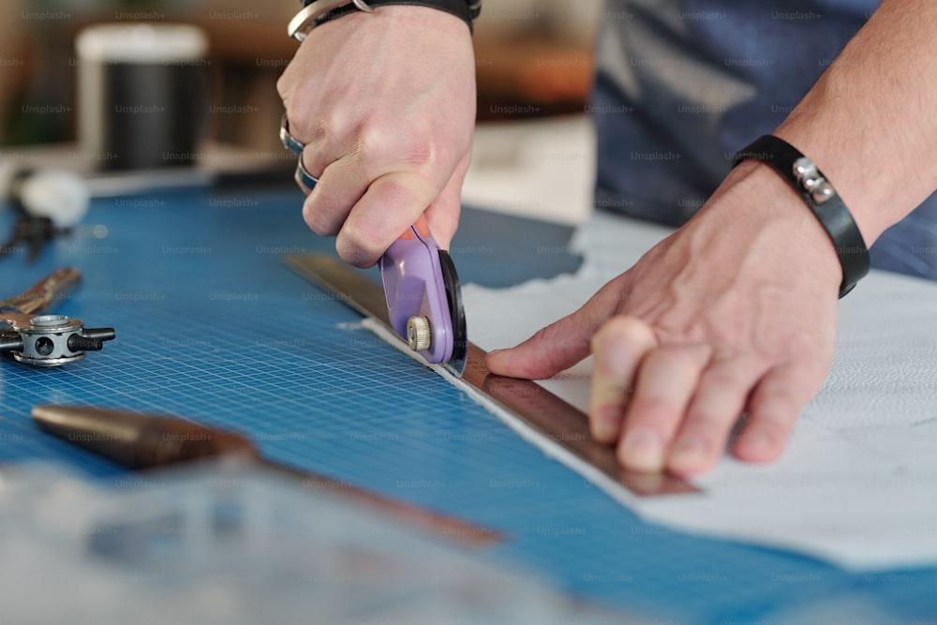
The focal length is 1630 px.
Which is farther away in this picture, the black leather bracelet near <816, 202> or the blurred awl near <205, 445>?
the black leather bracelet
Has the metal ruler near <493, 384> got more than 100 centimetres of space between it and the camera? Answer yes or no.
no
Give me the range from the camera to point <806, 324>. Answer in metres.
approximately 0.612 metres
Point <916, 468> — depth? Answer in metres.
approximately 0.579 metres
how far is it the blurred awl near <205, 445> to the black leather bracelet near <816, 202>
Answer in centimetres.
approximately 25.8 centimetres
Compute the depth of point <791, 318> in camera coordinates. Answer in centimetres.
approximately 61.1 centimetres
